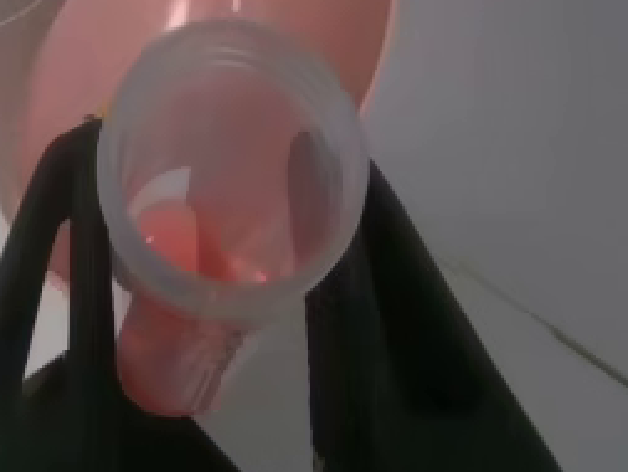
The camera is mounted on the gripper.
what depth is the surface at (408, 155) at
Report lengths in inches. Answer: Its depth is about 16.6 in.
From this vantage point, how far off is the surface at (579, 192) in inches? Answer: Somewhere near 14.1 in.
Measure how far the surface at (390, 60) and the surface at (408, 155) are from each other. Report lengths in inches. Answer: Best guess: 2.1 in.
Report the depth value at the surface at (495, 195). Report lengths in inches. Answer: Estimated at 15.5 in.
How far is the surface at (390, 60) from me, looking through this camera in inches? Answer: About 15.5 in.
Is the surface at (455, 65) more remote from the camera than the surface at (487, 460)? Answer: Yes.
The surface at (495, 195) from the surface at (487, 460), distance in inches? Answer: Straight line: 12.7 in.
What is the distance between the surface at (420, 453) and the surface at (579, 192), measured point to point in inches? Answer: 11.7 in
